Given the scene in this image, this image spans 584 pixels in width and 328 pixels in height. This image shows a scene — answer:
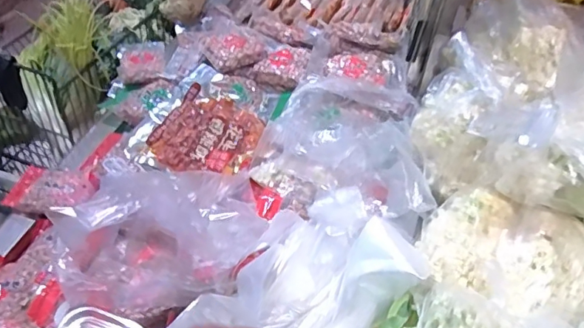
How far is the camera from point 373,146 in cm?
75.0

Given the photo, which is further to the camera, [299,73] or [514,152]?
[299,73]

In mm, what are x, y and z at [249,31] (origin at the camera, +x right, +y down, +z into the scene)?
(-86, -249, 997)

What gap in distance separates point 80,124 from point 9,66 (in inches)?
7.72

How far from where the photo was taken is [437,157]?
741 mm

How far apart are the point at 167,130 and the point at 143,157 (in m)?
0.061

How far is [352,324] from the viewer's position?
23.04 inches

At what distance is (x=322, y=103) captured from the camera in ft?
2.789

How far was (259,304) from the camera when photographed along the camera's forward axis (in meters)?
0.579

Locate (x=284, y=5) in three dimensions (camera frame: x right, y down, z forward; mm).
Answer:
(-22, -355, 1203)

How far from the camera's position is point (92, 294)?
0.653 m

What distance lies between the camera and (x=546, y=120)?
0.530 metres

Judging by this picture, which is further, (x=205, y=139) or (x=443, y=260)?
(x=205, y=139)

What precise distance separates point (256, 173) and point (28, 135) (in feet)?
2.185

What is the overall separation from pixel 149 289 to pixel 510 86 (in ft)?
1.885

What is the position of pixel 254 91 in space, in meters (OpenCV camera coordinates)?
(-0.072, -0.128, 0.938)

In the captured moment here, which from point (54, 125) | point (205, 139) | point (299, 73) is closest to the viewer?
point (205, 139)

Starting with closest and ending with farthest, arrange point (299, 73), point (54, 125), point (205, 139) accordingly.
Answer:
point (205, 139) → point (299, 73) → point (54, 125)

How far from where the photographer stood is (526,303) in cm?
57.6

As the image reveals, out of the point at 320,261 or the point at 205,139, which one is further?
the point at 205,139

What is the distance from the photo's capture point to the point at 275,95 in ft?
3.148

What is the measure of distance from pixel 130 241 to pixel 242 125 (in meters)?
0.257

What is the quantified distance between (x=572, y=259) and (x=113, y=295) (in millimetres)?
583
